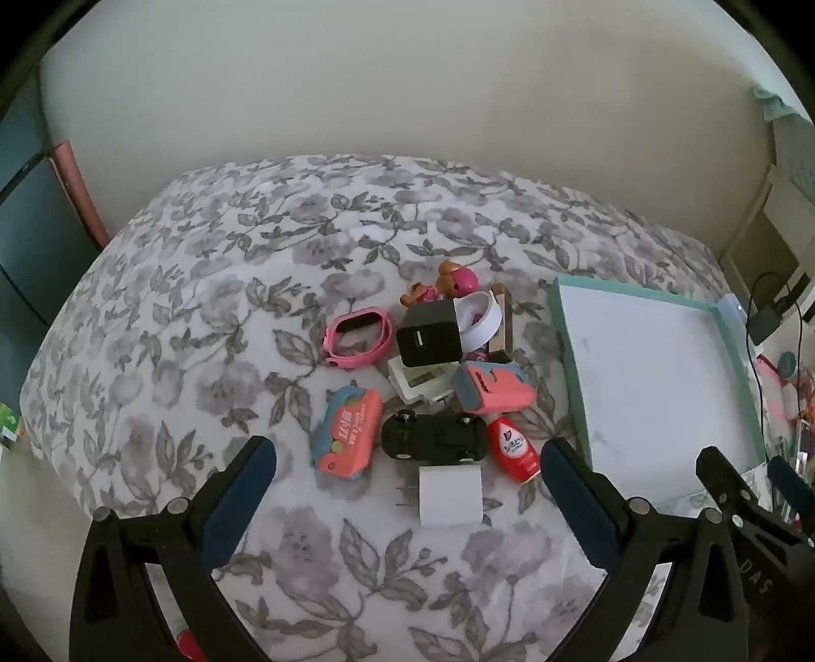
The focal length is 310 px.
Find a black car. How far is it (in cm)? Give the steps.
Position in the image: (445, 437)
Edges: (381, 434), (487, 441)
Size in pixels = √((487 − 381)² + (441 − 434)²) = 106 px
Actual size ≈ 7.6 cm
Distance from the camera = focal length × actual size ÷ size in pixels = 310 × 7.6 ÷ 106 = 22.2 cm
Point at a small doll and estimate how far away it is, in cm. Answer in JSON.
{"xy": [457, 281], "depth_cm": 28.0}
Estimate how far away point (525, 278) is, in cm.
32.8
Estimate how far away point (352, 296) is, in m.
0.316
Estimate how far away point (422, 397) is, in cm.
23.9
